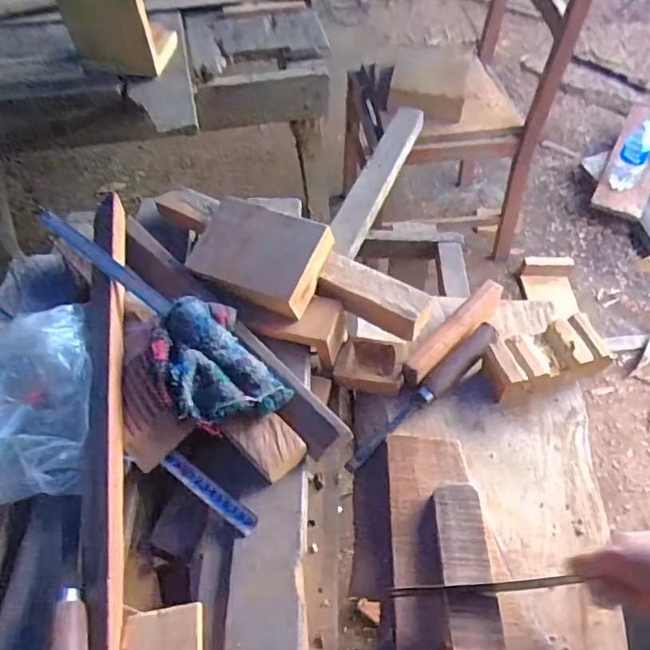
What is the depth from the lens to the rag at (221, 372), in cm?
55.4
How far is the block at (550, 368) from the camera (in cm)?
67.5
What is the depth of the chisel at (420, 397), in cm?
65.0
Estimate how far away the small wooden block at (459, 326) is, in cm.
68.7
